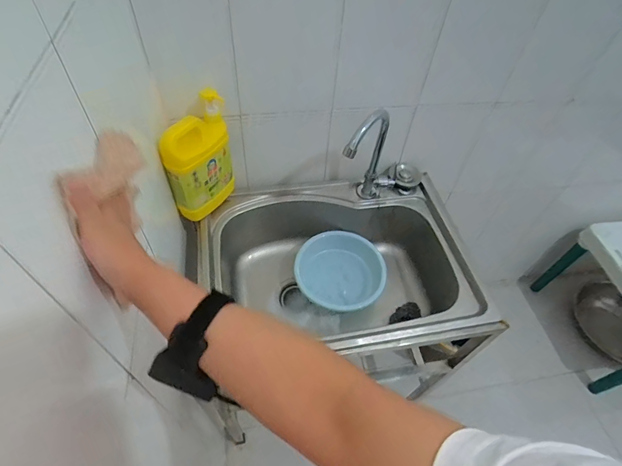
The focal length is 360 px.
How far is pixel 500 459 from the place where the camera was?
0.208 meters

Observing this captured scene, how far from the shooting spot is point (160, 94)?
2.326 ft

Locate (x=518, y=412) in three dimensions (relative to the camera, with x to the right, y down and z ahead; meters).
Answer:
(0.809, 0.703, 1.421)

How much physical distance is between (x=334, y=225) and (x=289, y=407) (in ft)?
2.294

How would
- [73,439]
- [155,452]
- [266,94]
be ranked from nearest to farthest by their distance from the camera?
[73,439]
[155,452]
[266,94]

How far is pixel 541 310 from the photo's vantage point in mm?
1547

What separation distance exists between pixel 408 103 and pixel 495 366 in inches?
45.89

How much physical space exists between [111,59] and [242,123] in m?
0.264

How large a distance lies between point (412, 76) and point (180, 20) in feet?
1.577

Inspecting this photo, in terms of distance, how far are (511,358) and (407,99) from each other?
1189mm

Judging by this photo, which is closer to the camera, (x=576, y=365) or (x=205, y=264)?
(x=205, y=264)

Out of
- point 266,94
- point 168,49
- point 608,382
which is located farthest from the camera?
point 608,382

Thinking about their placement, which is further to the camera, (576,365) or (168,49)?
(576,365)

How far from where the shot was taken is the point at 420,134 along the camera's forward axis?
1.378m

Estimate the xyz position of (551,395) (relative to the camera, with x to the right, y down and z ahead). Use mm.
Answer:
(942, 639, 1428)

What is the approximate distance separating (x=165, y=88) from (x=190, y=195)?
0.692 feet

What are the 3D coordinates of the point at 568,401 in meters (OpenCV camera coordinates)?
(0.998, 0.655, 1.410)

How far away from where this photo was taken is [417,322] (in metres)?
0.723

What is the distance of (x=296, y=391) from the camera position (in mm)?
292

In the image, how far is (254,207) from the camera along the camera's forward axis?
90.5cm

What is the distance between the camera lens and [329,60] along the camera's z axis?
2.360ft

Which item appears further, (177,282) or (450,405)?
(450,405)

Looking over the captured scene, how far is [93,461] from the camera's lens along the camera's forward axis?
0.325 m
